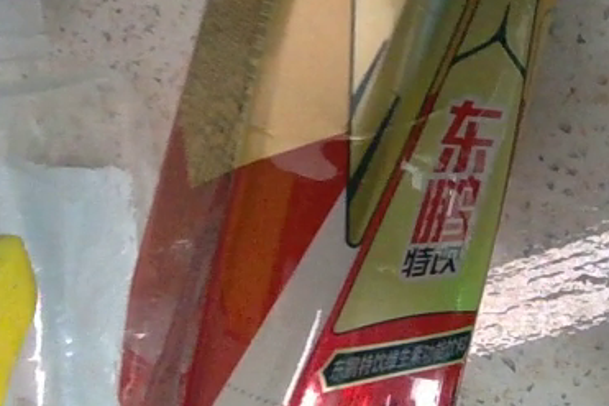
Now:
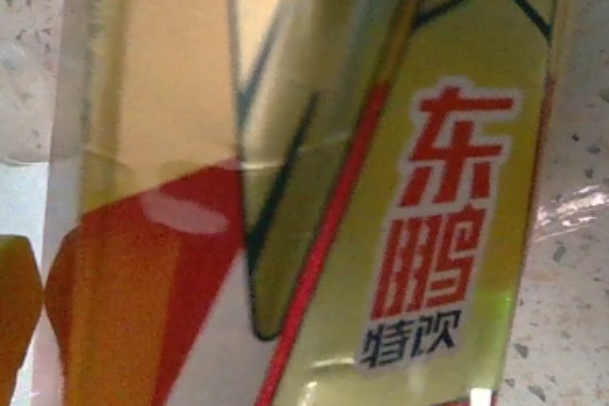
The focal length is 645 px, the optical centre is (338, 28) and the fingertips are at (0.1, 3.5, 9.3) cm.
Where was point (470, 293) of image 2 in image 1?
[467, 236]
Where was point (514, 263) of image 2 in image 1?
[494, 221]
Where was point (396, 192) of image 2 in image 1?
[433, 162]
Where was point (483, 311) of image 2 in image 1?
[474, 250]
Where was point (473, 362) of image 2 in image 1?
[465, 285]
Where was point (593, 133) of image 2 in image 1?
[553, 154]
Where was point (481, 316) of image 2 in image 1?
[472, 254]
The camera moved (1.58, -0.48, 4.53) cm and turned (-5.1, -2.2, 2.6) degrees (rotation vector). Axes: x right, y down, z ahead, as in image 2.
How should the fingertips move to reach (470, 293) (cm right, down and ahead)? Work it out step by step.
Same point in image 1: (467, 236)
Lens distortion: small
Corrected for the turn = (467, 236) rotated by (5.1, 2.2, -2.6) degrees = (497, 169)
Parallax in y = 169 − 293 = -124 px
Pixels from centre = 169 − 28 = 141 px
Depth = (focal length × move down − pixels from centre × move ahead) ÷ parallax = (645 × (-0.48) − 141 × 4.53) ÷ (-124) = (-309.6 − 638.73) ÷ (-124) = -948.33 ÷ (-124) = 7.6 cm
Right of the camera = (x − centre x) × depth ÷ focal length = (470 − 338) × 7.6 ÷ 645 = 1.6 cm
Down from the camera = (y − centre y) × depth ÷ focal length = (293 − 28) × 7.6 ÷ 645 = 3.1 cm
Offset = (right, down, depth) − fingertips = (1.6, 3.1, 7.6) − (0.1, 3.5, 9.3) = (1.5, -0.4, -1.7) cm
Between the fingers? yes
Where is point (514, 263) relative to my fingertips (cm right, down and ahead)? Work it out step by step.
Same point in image 1: (494, 221)
Lens distortion: small
Corrected for the turn = (494, 221) rotated by (5.1, 2.2, -2.6) degrees = (524, 154)
Parallax in y = 154 − 263 = -109 px
Pixels from centre = 154 − 28 = 126 px
Depth = (focal length × move down − pixels from centre × move ahead) ÷ parallax = (645 × (-0.48) − 126 × 4.53) ÷ (-109) = (-309.6 − 570.78) ÷ (-109) = -880.38 ÷ (-109) = 8.1 cm
Right of the camera = (x − centre x) × depth ÷ focal length = (514 − 338) × 8.1 ÷ 645 = 2.2 cm
Down from the camera = (y − centre y) × depth ÷ focal length = (263 − 28) × 8.1 ÷ 645 = 3.0 cm
Offset = (right, down, depth) − fingertips = (2.2, 3.0, 8.1) − (0.1, 3.5, 9.3) = (2.1, -0.5, -1.2) cm
Between the fingers? maybe
